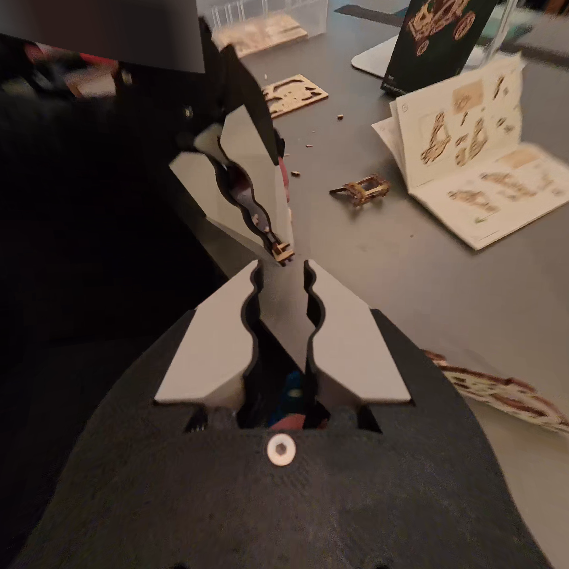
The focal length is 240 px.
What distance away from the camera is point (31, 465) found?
204 millimetres

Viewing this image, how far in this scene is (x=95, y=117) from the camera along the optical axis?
0.252 m

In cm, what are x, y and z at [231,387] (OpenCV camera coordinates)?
(-1.5, 2.9, 6.7)

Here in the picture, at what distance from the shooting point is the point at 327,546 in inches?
1.50

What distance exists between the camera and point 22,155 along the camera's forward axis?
0.776 ft

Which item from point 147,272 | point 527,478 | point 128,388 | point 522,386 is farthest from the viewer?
point 147,272

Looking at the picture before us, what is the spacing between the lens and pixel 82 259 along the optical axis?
272 millimetres

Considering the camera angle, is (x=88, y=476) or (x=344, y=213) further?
(x=344, y=213)

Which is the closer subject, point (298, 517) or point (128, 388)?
point (298, 517)

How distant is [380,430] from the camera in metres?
0.057

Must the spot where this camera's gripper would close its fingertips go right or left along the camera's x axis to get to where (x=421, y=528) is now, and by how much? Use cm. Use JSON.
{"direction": "right", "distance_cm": 2.2}

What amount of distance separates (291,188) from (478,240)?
0.644 feet

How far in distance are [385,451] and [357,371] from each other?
0.023 m

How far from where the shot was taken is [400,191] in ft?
0.871

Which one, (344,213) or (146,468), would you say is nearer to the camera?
(146,468)

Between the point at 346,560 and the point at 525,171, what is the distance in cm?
37.1

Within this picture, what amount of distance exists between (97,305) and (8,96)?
0.228 metres

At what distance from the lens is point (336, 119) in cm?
34.5

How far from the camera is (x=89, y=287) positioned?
27.4 cm

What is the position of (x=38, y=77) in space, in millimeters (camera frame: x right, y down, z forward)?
(-1593, -1342, 1547)

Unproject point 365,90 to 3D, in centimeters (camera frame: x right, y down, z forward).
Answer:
(12.7, -30.4, 37.5)

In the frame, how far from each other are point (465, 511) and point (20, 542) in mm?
334

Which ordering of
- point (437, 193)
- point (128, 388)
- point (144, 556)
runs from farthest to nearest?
1. point (437, 193)
2. point (128, 388)
3. point (144, 556)

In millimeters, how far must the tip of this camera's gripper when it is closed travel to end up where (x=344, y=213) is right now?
138

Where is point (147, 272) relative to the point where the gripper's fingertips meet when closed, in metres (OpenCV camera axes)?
(-0.163, 0.001, 0.131)

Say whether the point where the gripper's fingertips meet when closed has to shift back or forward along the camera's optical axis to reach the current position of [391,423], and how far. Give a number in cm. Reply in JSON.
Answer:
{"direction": "back", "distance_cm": 9.5}

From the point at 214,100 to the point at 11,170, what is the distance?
0.241m
